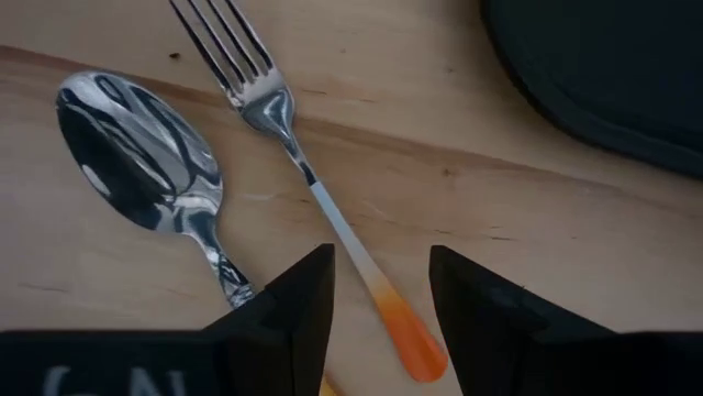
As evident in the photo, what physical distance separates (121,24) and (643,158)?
201mm

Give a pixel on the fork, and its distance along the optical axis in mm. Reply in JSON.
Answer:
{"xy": [288, 144], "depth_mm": 133}

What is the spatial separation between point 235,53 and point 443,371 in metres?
0.15

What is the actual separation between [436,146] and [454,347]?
0.08m

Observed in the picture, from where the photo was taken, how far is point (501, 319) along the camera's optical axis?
0.07 meters

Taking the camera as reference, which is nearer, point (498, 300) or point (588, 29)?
point (498, 300)

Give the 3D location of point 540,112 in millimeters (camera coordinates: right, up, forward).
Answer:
(68, 32, 129)

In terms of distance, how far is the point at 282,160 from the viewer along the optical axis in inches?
5.33

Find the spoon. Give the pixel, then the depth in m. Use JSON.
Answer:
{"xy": [144, 165], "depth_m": 0.120}

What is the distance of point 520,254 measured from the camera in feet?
0.49

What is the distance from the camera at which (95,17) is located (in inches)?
4.85

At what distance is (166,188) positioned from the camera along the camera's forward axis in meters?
0.12

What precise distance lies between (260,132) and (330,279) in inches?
2.65

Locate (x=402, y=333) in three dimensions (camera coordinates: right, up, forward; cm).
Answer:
(2.0, -5.5, 14.8)

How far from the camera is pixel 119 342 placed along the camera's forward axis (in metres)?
0.04

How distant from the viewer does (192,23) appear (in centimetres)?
12.6

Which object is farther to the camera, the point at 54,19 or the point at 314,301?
the point at 54,19

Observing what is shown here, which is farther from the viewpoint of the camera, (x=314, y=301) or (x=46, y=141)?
(x=46, y=141)

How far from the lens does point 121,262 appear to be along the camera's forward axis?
0.14m
